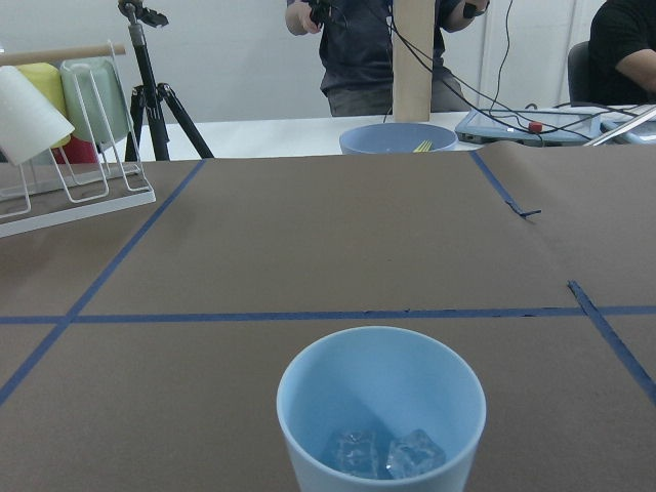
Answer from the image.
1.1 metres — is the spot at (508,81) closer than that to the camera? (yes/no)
no

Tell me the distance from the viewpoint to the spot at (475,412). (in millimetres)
180 millimetres

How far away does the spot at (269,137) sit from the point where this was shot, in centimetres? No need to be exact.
121 centimetres

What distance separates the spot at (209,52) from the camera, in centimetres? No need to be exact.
240 centimetres

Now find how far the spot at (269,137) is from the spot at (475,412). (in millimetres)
1105 millimetres

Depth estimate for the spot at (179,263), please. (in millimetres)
448 millimetres

